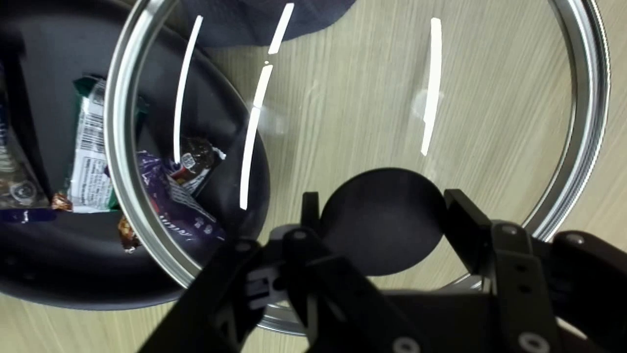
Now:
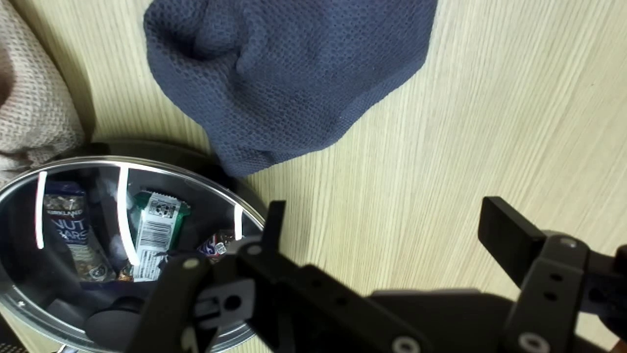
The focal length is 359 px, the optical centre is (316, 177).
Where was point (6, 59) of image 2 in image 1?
out of view
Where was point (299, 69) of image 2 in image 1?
out of view
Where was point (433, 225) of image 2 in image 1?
[437, 151]
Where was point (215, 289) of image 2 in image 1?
on the gripper
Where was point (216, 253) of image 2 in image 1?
[182, 167]
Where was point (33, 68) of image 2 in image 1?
out of view
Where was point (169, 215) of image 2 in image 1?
hidden
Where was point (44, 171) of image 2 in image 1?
out of view
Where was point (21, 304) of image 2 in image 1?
out of view
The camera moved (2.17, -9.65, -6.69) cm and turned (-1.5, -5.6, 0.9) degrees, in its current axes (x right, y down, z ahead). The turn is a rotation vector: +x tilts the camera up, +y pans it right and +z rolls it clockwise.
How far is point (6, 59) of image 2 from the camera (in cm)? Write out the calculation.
In image 1: out of view, so can't triangulate
Depth by eye ≈ 25.6 cm
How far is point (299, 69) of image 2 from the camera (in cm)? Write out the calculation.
In image 1: out of view, so can't triangulate
Depth by eye ≈ 27.1 cm
